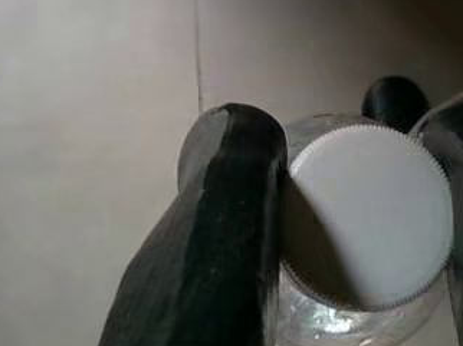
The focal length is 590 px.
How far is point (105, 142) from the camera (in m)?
0.639
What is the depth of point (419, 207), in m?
0.086
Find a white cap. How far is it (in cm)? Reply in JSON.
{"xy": [368, 216], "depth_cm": 8.6}
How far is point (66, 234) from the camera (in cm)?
65.3
